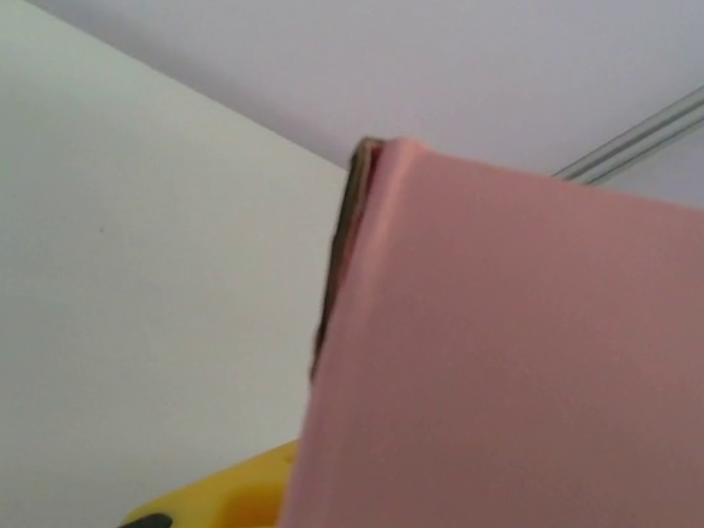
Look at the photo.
Prompt: what is distance of the spot at pixel (428, 17) to the camera
I need it in centimeters. Number only.
Response: 51.0

Prompt: Where along the depth axis is the spot at pixel (671, 39), counting from the camera? I need it in centimeters. Number only.
Response: 59.4

Prompt: Is the spot at pixel (305, 231) in front of the spot at pixel (211, 352), as seen from the camera?
Response: No

Prompt: Depth comparison between the spot at pixel (668, 56) and the spot at pixel (130, 155): which is farther?
Response: spot at pixel (668, 56)

Prompt: Tell me the distance between the spot at pixel (428, 17) and the spot at pixel (671, 39). I need it in centimeters. Number only.
Response: 29.2

Prompt: What's the distance from my viewpoint to the spot at pixel (677, 129)? I need it in centimeters. Number only.
Response: 69.5

